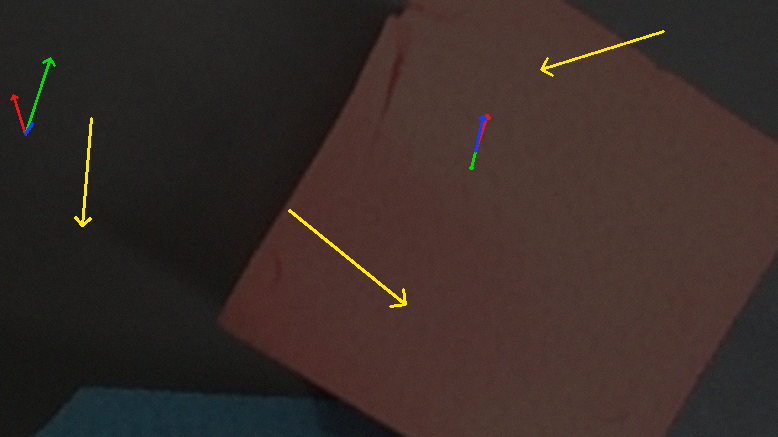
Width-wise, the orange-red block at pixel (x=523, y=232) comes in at 59 mm.
